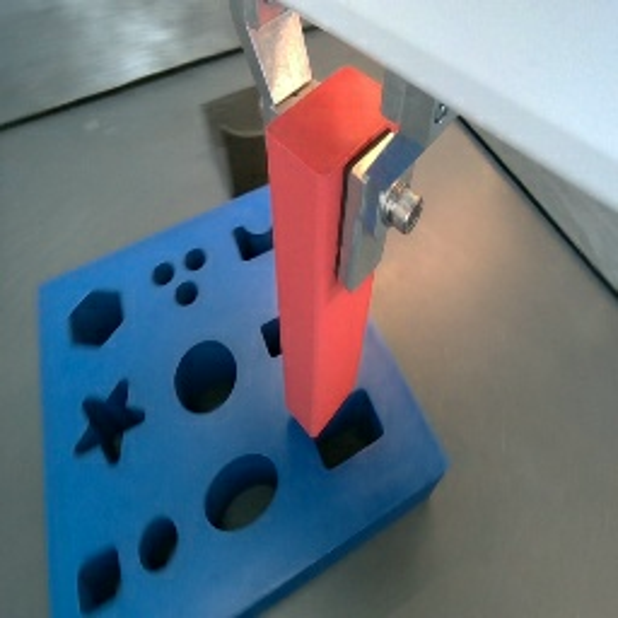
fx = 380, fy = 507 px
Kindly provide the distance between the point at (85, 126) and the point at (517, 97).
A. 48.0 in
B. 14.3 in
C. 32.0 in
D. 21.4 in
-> D
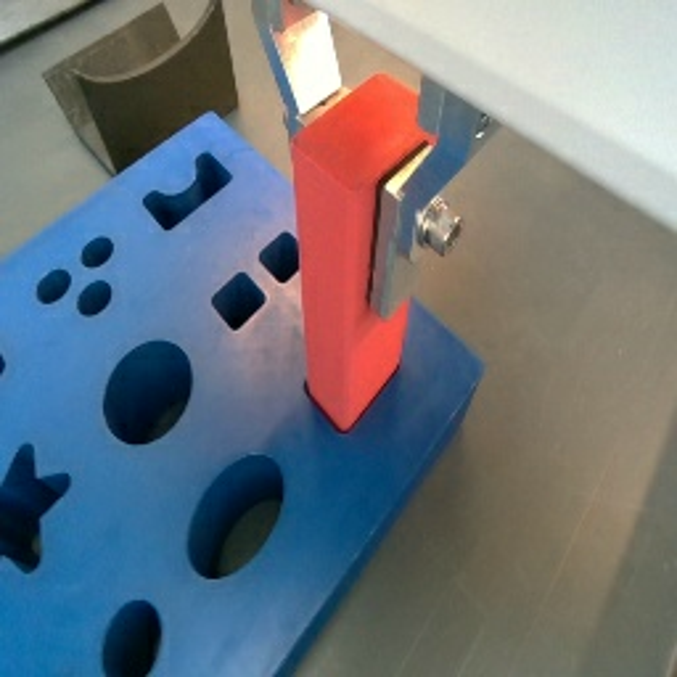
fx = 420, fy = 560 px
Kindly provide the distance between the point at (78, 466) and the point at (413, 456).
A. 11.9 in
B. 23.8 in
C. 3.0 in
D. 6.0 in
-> D
